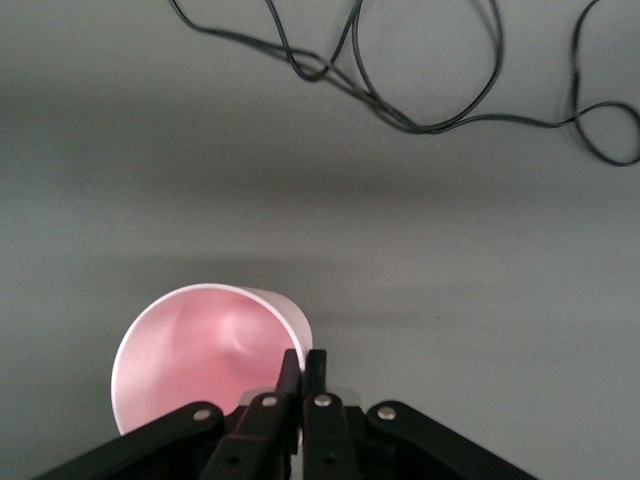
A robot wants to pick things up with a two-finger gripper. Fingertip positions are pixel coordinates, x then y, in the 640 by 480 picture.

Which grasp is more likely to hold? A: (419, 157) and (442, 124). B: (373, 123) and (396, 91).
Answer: B

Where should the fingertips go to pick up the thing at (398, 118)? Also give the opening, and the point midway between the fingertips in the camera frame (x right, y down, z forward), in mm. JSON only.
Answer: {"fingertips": [[372, 118], [395, 93]], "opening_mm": 29, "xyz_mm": [52, -117, 333]}

